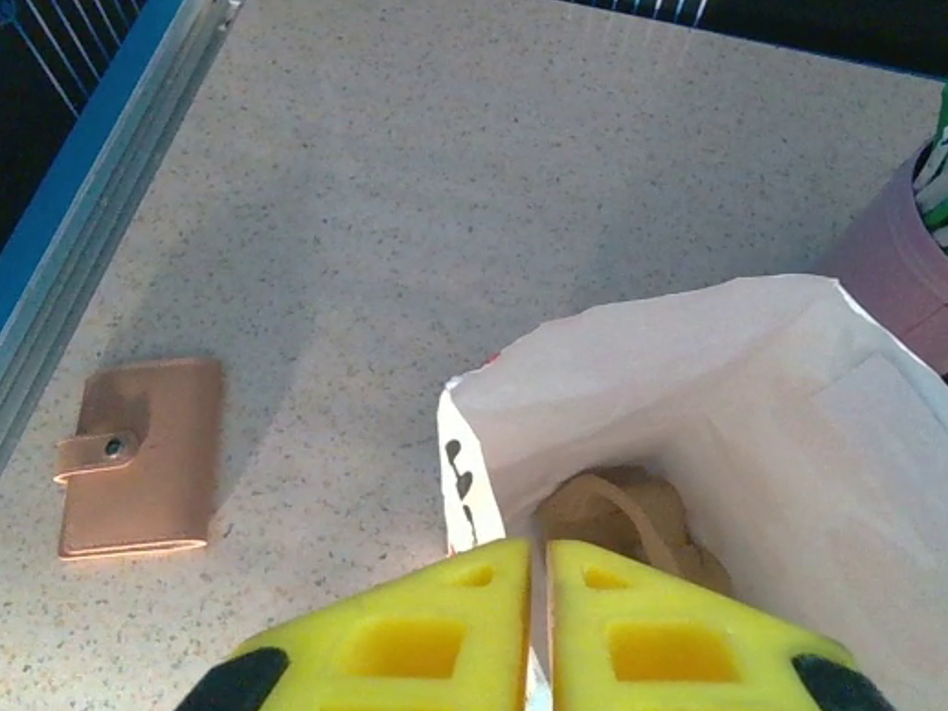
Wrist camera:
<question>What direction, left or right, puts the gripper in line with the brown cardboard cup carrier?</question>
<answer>right</answer>
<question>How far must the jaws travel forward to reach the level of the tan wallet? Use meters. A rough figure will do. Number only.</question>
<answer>0.24</answer>
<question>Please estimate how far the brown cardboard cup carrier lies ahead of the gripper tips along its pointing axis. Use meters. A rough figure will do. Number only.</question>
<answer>0.19</answer>
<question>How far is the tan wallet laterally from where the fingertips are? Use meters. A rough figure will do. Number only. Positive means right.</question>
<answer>-0.22</answer>
